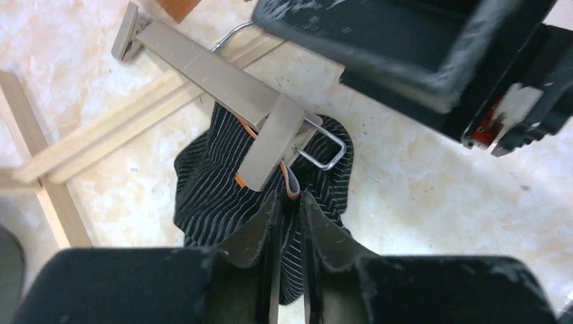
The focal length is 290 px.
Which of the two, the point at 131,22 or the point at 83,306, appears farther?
the point at 131,22

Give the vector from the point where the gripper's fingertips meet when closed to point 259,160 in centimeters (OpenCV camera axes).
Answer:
(-1.8, -2.0, 1.5)

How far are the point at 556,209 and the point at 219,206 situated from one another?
27.6 centimetres

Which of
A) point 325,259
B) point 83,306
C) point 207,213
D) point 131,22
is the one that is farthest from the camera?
point 131,22

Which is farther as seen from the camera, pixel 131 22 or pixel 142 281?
pixel 131 22

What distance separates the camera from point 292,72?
28.0cm

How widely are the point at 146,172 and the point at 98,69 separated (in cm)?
12.8

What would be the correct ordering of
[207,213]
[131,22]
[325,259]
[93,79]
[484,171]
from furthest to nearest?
1. [93,79]
2. [131,22]
3. [484,171]
4. [207,213]
5. [325,259]

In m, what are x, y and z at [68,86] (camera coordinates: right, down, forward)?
(-0.244, -0.083, 0.316)

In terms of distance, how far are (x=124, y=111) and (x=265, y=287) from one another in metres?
0.247

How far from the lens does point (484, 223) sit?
247 mm

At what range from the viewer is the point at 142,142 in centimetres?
29.9

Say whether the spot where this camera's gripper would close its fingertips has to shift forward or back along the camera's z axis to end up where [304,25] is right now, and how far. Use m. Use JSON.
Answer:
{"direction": "back", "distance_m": 0.057}

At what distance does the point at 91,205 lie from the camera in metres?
0.303

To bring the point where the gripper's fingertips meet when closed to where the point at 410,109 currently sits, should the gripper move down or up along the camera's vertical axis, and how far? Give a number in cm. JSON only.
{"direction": "up", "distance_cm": 4.9}

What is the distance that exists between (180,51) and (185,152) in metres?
0.090

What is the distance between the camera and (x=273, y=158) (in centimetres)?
16.1

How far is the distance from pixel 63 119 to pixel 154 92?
0.476 feet

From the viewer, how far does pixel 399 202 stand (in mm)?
258

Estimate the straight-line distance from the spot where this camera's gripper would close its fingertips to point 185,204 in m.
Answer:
0.114

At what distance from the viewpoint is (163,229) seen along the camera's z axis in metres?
0.289

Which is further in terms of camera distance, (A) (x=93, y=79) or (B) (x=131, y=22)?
(A) (x=93, y=79)

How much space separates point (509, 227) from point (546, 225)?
0.028m

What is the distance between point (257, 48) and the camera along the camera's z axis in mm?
275

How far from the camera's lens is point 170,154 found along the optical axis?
29.3 centimetres

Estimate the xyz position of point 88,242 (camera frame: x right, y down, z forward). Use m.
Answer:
(-0.209, 0.083, 0.298)

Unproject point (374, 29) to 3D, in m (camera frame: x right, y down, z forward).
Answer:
(0.023, -0.036, 0.079)
